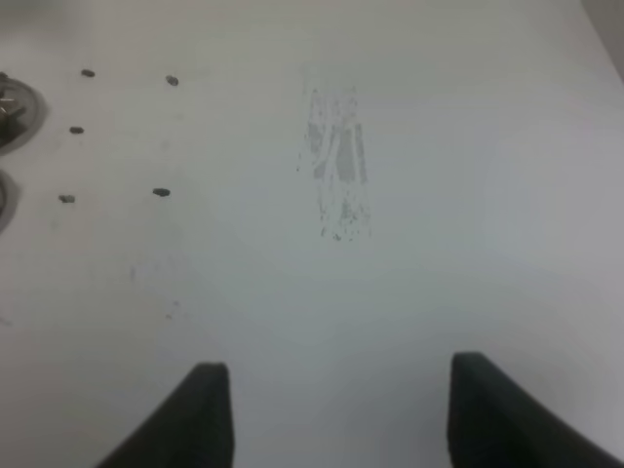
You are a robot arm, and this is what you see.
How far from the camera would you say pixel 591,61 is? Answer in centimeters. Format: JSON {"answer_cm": 56.2}
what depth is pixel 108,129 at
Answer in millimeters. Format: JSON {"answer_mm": 500}
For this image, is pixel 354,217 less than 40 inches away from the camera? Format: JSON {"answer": true}
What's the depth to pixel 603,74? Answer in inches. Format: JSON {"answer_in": 21.7}
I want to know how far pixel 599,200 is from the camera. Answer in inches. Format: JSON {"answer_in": 18.2}
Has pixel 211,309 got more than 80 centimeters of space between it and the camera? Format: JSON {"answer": false}
